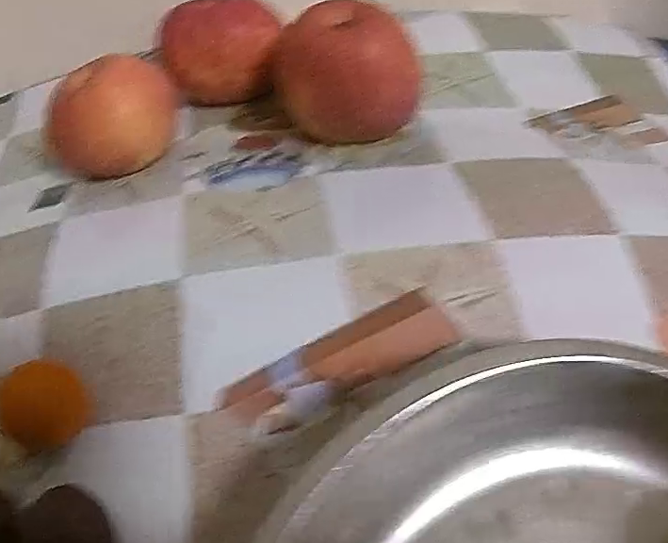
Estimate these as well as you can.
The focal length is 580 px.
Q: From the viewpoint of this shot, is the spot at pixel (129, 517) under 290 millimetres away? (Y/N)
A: Y.
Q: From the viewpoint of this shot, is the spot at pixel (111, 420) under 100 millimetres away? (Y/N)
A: N.
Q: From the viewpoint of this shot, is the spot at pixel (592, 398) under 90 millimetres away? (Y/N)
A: N.
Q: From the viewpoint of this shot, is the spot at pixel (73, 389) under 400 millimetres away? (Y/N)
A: Y.
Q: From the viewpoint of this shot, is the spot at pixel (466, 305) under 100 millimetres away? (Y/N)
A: N.
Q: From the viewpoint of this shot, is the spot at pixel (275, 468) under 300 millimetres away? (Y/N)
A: Y.
